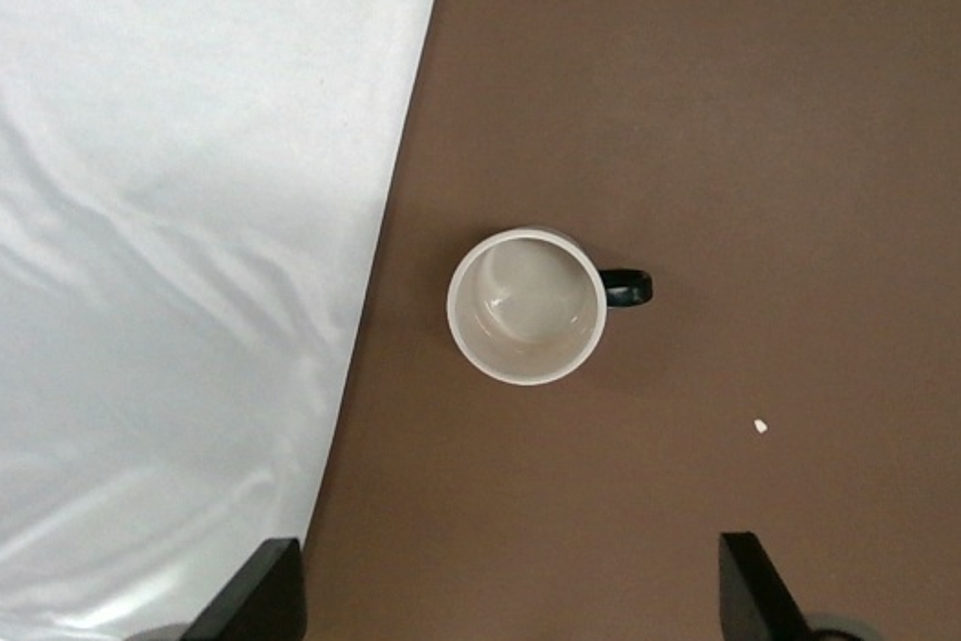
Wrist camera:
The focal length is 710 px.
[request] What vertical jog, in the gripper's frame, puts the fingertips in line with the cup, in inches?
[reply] Up 0.4 inches.
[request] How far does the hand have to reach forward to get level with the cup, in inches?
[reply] Roughly 13.7 inches.
